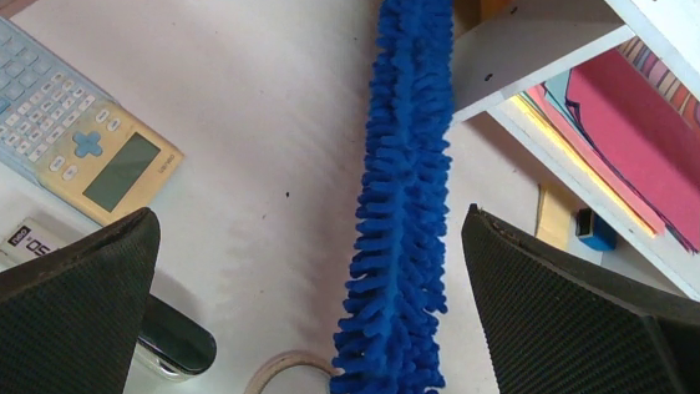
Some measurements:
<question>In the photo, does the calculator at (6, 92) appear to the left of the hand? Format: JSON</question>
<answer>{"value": true}</answer>
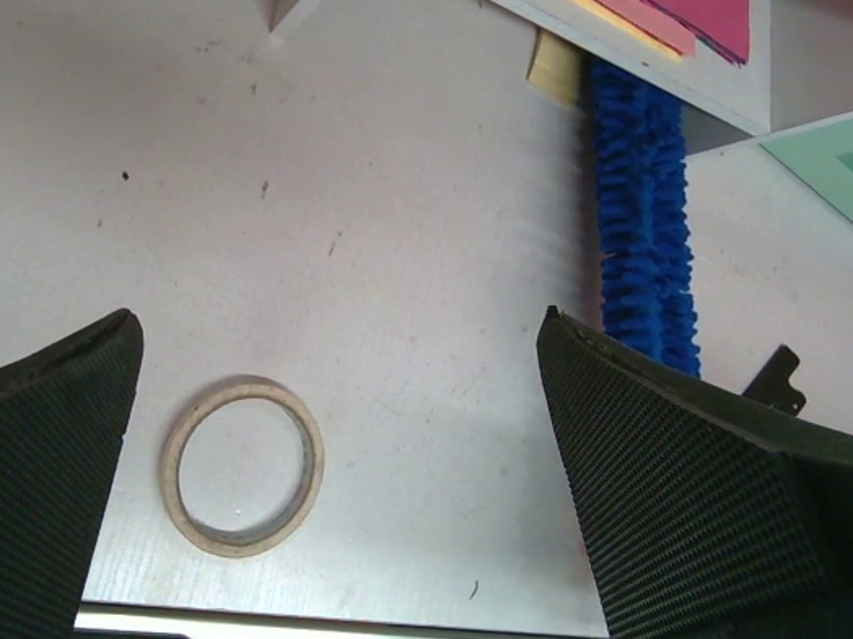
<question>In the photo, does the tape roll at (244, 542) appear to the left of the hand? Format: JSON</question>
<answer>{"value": true}</answer>
